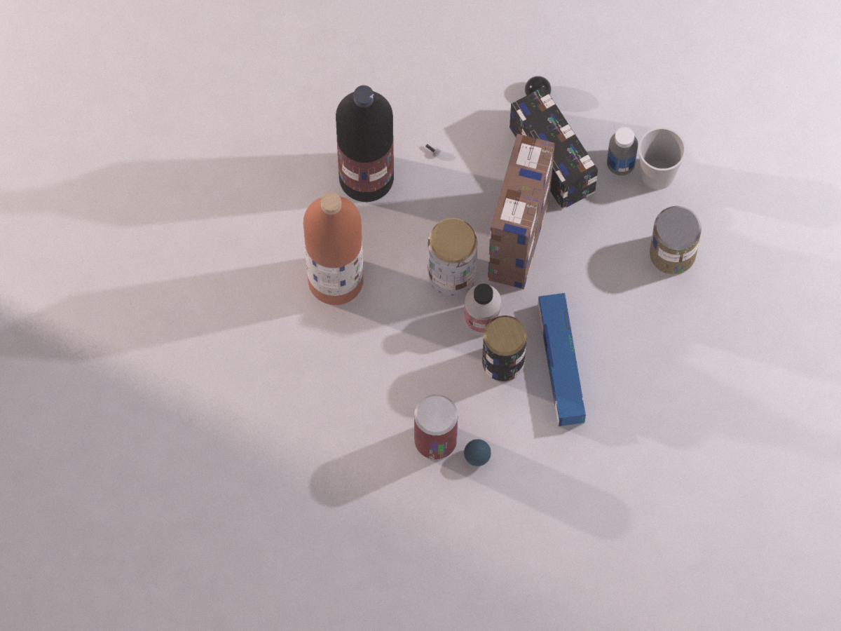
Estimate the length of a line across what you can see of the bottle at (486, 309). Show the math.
Real size ≈ 5.4 cm
Opposite edges: (465, 309), (500, 309)
Apparent size = 500 − 465 = 35 px
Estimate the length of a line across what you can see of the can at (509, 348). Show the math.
Real size ≈ 6.4 cm
Opposite edges: (483, 346), (525, 350)
Apparent size = √((525 − 483)² + (350 − 346)²) = 42 px
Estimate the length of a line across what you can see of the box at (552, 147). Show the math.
Real size ≈ 18.5 cm
Opposite edges: (521, 98), (584, 197)
Apparent size = √((584 − 521)² + (197 − 98)²) = 117 px
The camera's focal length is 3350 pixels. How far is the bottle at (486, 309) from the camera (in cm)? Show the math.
Depth = focal length × real size ÷ apparent size = 3350 × 5.4 ÷ 35 = 516.9 cm
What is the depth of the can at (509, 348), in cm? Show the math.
Depth = focal length × real size ÷ apparent size = 3350 × 6.4 ÷ 42 = 510.5 cm
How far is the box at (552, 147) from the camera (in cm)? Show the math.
Depth = focal length × real size ÷ apparent size = 3350 × 18.5 ÷ 117 = 529.7 cm
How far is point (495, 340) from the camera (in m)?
5.116
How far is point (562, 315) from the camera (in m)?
5.222
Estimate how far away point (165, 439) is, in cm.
518.6
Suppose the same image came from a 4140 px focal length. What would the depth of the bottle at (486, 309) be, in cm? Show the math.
Depth = focal length × real size ÷ apparent size = 4140 × 5.4 ÷ 35 = 638.7 cm
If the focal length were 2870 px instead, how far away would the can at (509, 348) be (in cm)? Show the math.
Depth = focal length × real size ÷ apparent size = 2870 × 6.4 ÷ 42 = 437.3 cm
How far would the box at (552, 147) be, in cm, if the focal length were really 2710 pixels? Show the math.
Depth = focal length × real size ÷ apparent size = 2710 × 18.5 ÷ 117 = 428.5 cm
